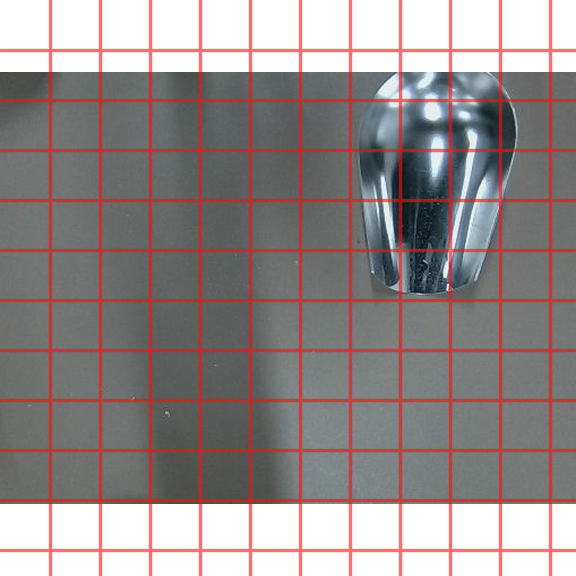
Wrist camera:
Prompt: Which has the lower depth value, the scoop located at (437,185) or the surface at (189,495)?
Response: scoop located at (437,185)

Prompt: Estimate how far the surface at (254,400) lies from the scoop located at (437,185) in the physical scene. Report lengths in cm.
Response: 19.1

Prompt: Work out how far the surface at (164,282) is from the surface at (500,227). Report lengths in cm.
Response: 23.6

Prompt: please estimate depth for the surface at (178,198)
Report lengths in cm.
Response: 37.2

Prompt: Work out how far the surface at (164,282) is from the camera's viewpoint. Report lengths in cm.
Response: 37.5

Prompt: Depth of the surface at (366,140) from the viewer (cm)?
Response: 32.6

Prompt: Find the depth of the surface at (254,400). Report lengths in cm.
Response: 37.1

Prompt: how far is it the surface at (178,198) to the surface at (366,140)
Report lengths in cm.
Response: 13.8

